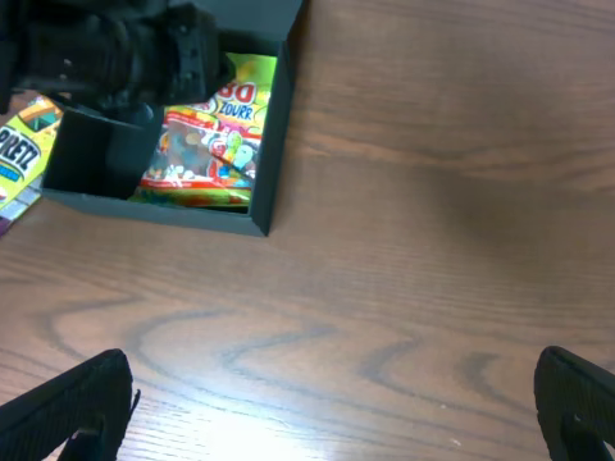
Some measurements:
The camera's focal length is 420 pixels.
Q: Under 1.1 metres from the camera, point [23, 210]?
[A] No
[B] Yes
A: B
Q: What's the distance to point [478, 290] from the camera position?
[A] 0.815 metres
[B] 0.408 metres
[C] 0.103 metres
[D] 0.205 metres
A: B
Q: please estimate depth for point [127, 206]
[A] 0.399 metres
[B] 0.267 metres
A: A
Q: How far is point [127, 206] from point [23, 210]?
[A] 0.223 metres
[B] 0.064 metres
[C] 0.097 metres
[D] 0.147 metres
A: D
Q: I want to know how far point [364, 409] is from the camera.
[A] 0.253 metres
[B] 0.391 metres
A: B
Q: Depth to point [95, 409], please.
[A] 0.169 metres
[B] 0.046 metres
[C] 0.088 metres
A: C
